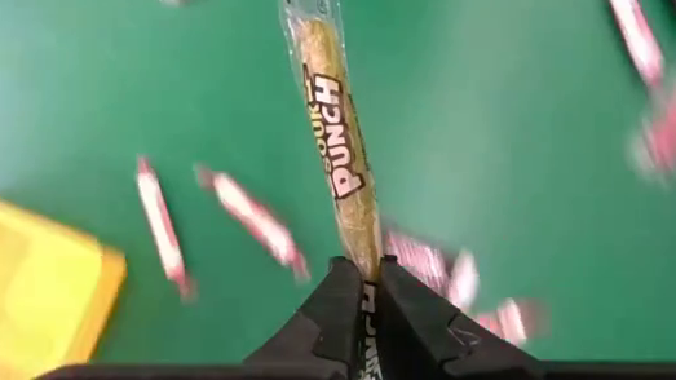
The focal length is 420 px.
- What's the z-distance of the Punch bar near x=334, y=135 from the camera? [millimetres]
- 103 millimetres, roughly.
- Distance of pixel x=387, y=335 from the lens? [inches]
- About 3.2 inches from the camera.
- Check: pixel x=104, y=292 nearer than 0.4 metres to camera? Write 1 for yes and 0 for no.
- 1
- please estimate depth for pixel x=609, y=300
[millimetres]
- Its depth is about 252 millimetres.
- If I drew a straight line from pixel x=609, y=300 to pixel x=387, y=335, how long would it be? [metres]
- Around 0.232 metres, point to point.
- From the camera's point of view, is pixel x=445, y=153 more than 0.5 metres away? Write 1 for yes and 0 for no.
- 0
